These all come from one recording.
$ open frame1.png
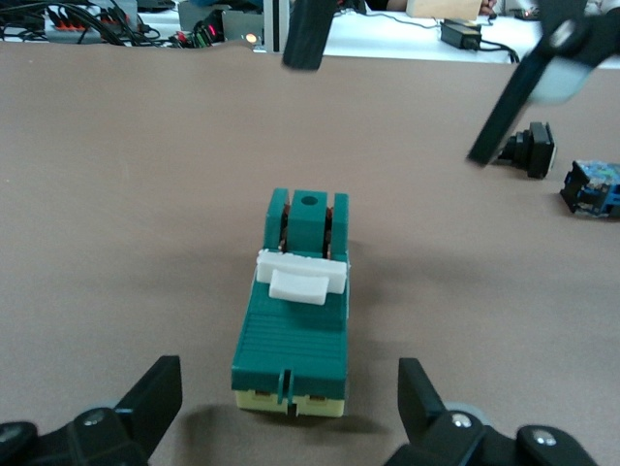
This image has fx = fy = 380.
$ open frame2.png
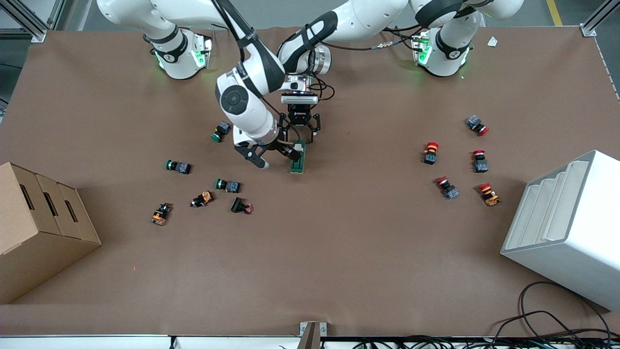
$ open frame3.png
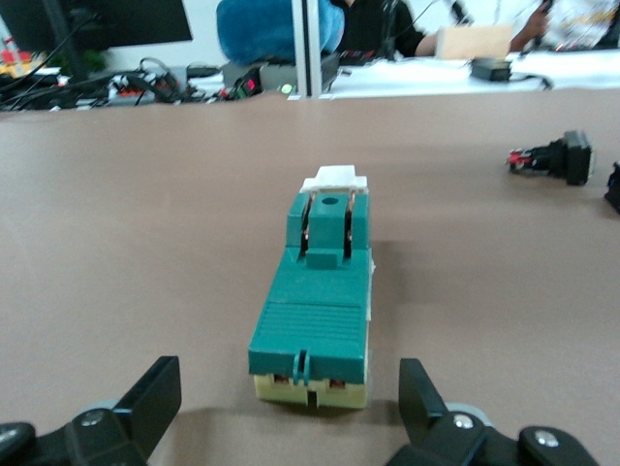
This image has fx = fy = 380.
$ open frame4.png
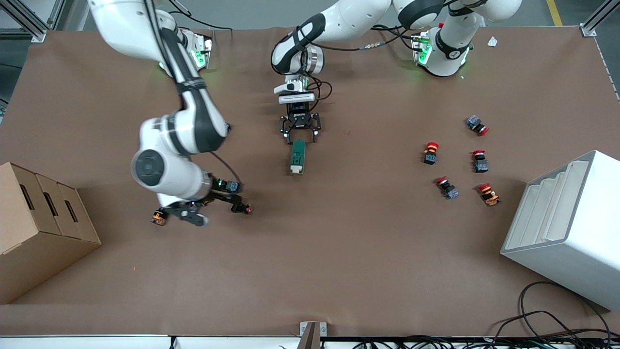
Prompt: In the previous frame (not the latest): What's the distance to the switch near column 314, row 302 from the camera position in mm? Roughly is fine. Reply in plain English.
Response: 158 mm from the camera.

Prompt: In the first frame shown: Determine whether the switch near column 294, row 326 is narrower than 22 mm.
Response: no

